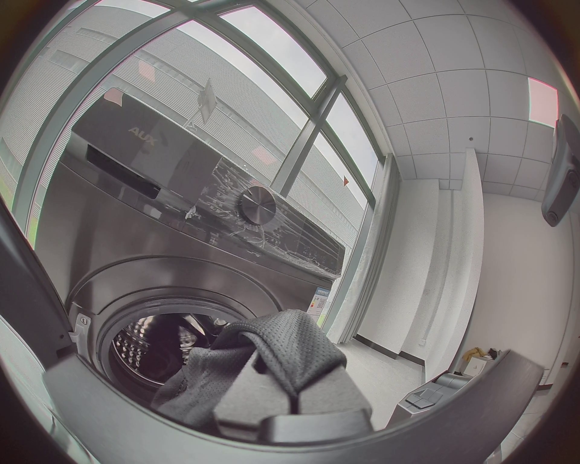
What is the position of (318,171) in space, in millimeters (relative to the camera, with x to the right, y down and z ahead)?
(271, -582, 1435)

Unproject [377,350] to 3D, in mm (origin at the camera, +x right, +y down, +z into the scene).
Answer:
(1254, 1710, 1733)

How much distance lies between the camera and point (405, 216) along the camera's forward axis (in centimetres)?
224.7

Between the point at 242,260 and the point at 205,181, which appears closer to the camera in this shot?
the point at 205,181

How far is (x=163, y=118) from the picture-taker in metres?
0.14

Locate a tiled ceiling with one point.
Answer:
[453,72]

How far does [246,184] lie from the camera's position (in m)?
0.23

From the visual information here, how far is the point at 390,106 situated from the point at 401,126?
0.34 metres

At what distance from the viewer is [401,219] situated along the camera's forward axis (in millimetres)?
2277

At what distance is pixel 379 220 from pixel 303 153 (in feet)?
4.66

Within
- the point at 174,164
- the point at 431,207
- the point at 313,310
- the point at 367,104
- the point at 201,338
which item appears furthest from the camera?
the point at 431,207

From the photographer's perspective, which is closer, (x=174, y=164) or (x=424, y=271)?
(x=174, y=164)

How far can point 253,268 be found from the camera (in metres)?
0.25

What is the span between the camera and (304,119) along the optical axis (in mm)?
1268

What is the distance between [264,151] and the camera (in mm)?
1110

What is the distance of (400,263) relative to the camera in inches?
81.03

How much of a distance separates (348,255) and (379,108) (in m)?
2.00

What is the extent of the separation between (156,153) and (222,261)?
0.17 meters
